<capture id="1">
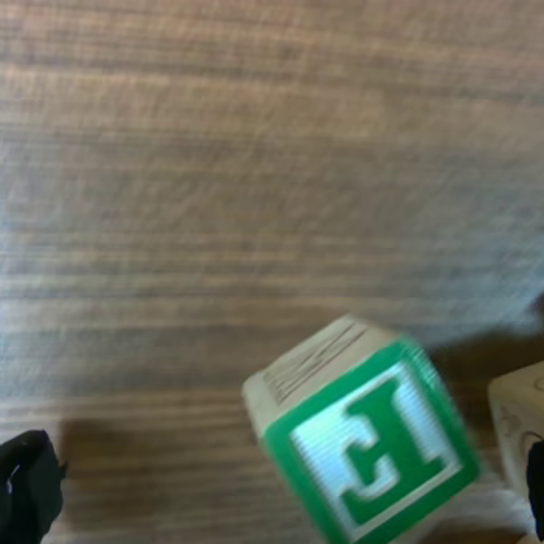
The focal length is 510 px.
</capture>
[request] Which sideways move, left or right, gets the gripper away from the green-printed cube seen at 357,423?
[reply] Left
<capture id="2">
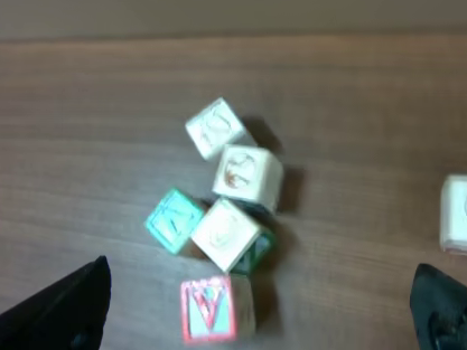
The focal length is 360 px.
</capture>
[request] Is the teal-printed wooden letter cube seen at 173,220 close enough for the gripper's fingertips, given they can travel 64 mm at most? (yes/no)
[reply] No
